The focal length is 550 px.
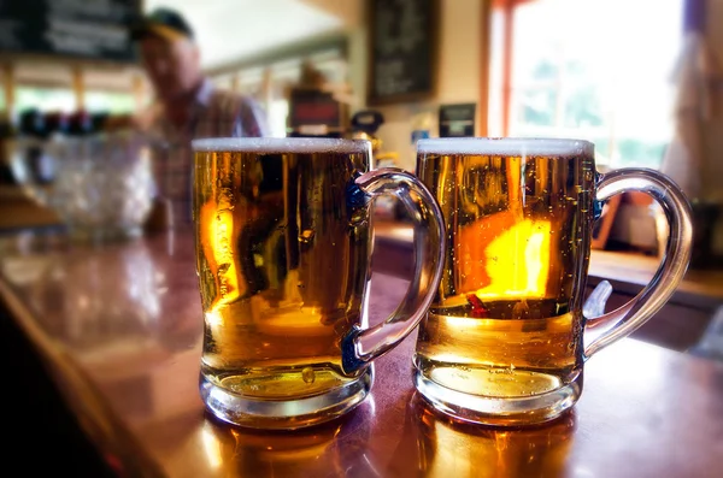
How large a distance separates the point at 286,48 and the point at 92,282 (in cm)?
162

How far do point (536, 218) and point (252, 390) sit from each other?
0.21 m

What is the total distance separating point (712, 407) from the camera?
1.29 feet

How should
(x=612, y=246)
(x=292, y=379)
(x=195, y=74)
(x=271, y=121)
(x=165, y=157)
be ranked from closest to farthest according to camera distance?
(x=292, y=379), (x=612, y=246), (x=271, y=121), (x=165, y=157), (x=195, y=74)

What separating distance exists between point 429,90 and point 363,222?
0.74 metres

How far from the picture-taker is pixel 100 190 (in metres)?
1.29

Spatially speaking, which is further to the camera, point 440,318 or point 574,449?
point 440,318

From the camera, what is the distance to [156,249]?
3.75 ft

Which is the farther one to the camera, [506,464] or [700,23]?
[700,23]

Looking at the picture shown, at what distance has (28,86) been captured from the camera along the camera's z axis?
2623 mm

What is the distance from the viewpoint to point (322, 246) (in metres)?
0.35

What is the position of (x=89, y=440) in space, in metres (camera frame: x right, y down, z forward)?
(-0.24, 0.18, 0.49)

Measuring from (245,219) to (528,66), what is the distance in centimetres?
84

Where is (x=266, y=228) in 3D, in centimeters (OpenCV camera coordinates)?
(-6, -1, 35)

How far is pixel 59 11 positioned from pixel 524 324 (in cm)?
323

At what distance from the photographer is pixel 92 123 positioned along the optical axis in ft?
7.99

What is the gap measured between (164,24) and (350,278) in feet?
5.91

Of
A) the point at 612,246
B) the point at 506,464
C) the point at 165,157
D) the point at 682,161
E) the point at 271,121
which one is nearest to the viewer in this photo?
the point at 506,464

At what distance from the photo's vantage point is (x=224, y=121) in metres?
1.78

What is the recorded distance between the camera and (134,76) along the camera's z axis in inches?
108

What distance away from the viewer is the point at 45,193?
137cm

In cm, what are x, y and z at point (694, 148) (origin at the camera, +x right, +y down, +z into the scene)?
(61, -16, 101)

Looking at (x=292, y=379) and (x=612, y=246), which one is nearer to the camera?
(x=292, y=379)
